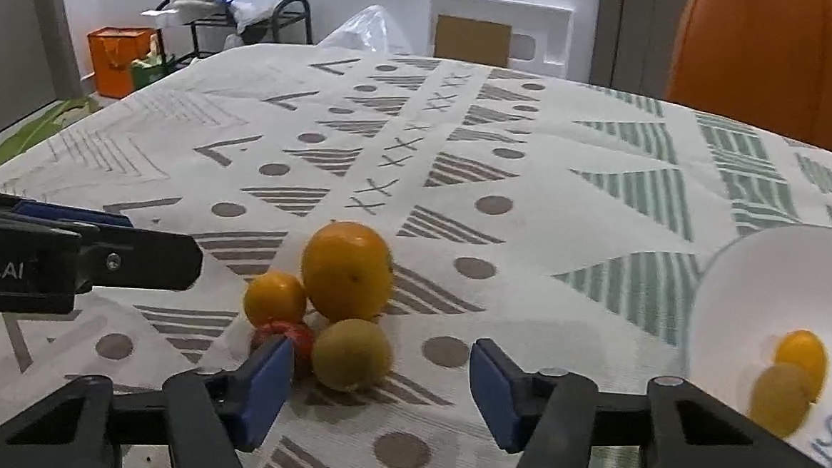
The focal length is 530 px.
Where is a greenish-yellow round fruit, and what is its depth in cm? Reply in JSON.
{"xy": [351, 354], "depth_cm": 17.5}
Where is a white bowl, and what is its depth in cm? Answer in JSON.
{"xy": [793, 277], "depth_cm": 18.2}
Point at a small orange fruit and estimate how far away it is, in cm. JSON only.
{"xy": [800, 352], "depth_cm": 15.1}
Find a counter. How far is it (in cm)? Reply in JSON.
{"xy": [579, 149], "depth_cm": 31.8}
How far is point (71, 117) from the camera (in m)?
2.213
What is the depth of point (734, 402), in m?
0.154
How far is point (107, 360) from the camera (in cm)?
19.3
